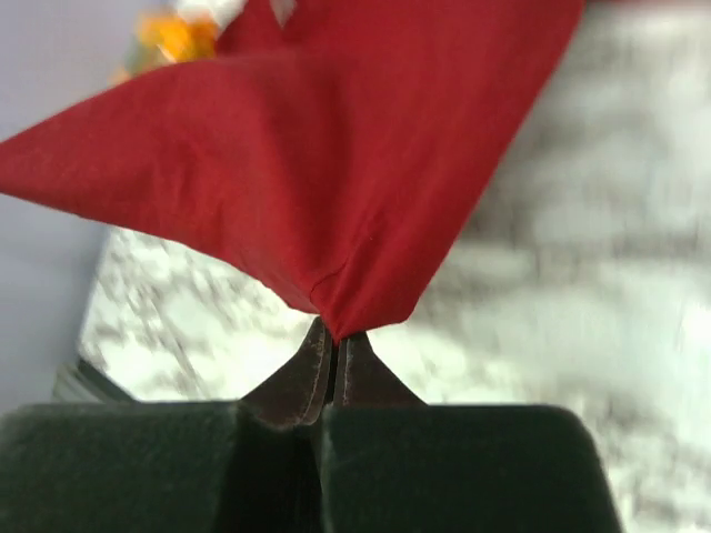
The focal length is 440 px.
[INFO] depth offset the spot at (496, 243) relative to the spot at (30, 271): -33.4 centimeters.
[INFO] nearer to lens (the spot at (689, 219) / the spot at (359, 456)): The spot at (359, 456).
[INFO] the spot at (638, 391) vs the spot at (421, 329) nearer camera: The spot at (638, 391).
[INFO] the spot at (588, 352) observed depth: 30.8 centimeters.
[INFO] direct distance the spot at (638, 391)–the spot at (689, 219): 12.0 centimeters.
